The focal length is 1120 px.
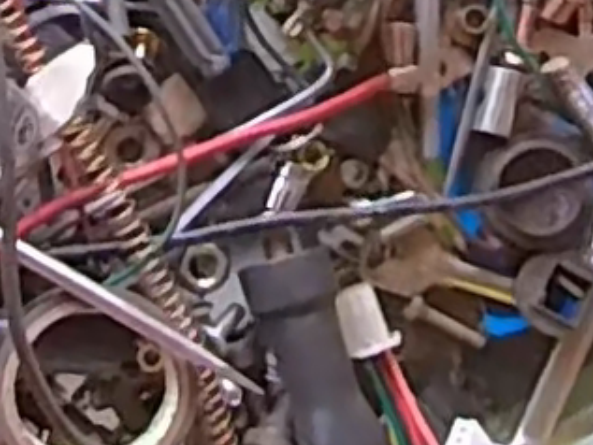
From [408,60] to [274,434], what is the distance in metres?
0.12

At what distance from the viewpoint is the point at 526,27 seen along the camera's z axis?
0.37 m

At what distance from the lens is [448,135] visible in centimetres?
36.6

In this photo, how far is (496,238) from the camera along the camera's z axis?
37.3 centimetres

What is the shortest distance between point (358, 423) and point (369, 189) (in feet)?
0.24

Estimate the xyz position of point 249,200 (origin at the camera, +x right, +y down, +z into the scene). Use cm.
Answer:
(-1.5, -0.7, 35.4)

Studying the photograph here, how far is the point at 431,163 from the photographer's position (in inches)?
14.43

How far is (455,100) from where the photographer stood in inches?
14.36

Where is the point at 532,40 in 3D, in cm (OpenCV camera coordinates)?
(7.3, -5.8, 36.8)

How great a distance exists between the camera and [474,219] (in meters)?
0.37

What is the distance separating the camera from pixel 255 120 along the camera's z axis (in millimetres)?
346

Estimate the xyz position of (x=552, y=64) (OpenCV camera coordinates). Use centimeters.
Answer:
(7.7, -4.9, 35.8)

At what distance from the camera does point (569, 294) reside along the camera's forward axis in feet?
1.23

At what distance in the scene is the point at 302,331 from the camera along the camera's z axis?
13.39 inches
